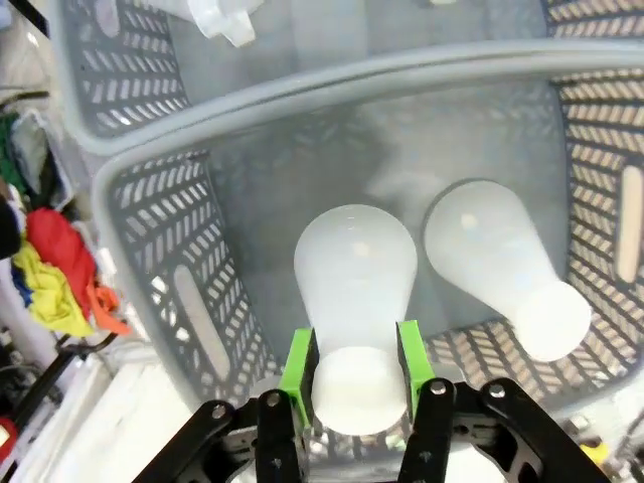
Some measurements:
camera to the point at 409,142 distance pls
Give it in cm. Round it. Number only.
25
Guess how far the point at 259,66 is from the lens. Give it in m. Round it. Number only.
0.23
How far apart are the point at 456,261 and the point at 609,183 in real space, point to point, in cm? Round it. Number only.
13
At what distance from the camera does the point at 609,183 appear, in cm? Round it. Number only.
20
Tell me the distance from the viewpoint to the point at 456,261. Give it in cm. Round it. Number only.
23
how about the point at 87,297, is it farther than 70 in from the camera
Nope.
